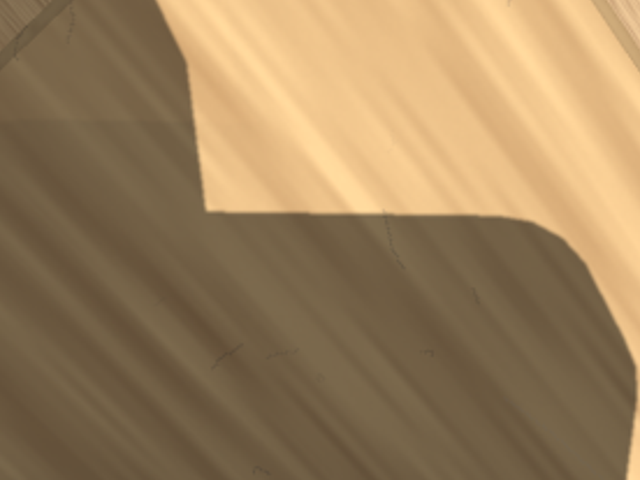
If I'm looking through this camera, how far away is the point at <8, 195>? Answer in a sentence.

It's roughly 11.9cm from the lens.

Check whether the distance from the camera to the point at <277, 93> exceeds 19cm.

No.

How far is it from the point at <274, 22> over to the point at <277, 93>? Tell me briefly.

roughly 0.8cm

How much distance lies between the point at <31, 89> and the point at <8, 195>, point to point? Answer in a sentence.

The distance is about 1.4cm.

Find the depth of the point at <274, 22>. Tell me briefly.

Roughly 11.4cm from the viewpoint.

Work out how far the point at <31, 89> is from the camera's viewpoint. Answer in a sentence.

That's 11.6cm.

